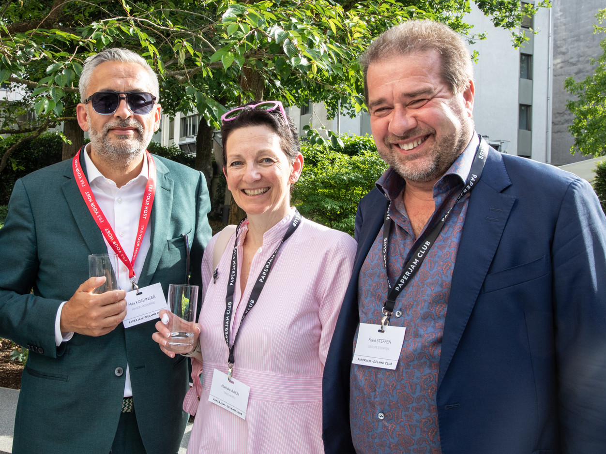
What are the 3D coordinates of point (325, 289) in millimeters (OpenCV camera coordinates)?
(95, 264, 2086)

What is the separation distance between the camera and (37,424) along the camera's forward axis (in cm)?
218

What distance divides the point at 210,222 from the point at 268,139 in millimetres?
13959

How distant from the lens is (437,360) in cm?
170

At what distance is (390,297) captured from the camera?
6.05ft

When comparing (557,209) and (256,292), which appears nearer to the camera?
(557,209)

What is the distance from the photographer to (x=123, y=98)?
2.45 metres

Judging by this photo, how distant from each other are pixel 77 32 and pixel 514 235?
222 inches

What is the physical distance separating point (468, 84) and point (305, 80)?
11.0ft

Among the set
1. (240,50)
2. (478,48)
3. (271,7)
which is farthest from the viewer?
(478,48)

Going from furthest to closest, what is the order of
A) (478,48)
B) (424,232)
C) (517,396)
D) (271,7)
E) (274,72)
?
(478,48), (274,72), (271,7), (424,232), (517,396)

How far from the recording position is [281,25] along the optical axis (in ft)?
11.8

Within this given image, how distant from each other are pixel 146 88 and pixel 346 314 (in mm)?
1557

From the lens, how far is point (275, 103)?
2353 mm

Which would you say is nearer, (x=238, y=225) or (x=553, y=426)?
(x=553, y=426)

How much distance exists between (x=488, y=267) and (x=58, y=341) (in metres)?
1.80

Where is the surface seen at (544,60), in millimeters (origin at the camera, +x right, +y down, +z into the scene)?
(14492, -10017, 29795)

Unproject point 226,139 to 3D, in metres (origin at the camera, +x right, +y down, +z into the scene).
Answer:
(-0.37, -0.42, 2.36)

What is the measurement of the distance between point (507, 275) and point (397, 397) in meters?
0.58

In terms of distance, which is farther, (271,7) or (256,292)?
(271,7)

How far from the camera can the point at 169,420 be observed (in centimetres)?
233

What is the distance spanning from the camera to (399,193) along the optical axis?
84.8 inches

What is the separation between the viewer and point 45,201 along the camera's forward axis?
2.29 meters
